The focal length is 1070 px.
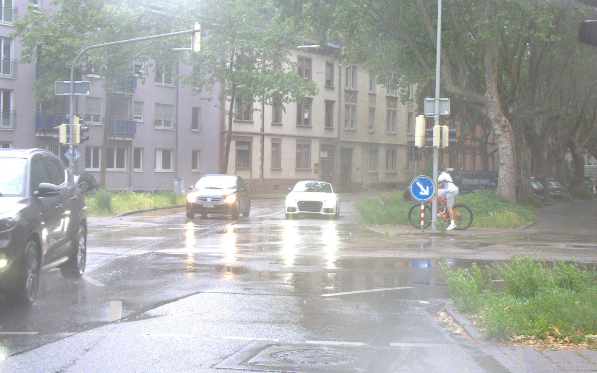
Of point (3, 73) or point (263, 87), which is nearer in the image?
point (3, 73)

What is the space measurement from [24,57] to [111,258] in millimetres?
43684

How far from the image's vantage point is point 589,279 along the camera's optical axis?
11.9m

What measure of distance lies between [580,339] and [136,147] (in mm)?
57196

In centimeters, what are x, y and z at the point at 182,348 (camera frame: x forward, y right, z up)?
(869, -93, -134)

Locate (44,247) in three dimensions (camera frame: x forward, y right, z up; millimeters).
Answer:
(11151, -2637, -679)

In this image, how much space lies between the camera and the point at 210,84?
215 feet

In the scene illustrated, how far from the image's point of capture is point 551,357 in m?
8.78

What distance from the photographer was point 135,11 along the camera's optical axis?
50.6 metres

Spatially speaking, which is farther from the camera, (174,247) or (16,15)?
(16,15)

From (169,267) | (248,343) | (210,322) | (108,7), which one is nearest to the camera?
(248,343)

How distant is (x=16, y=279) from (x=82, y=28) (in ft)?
168

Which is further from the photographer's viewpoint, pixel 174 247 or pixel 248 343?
pixel 174 247

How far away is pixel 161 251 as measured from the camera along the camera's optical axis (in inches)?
717

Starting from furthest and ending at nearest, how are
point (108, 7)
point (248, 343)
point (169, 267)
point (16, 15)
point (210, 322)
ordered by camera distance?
point (16, 15) → point (108, 7) → point (169, 267) → point (210, 322) → point (248, 343)

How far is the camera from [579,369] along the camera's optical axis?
8201 millimetres

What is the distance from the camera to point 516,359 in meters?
8.64

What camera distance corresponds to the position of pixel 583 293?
37.8ft

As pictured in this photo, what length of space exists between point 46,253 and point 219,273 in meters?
3.35

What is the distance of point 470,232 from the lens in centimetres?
2743

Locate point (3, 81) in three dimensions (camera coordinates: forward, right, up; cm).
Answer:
(5571, -1532, 528)

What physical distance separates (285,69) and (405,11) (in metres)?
22.1

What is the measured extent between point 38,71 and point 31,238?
1913 inches
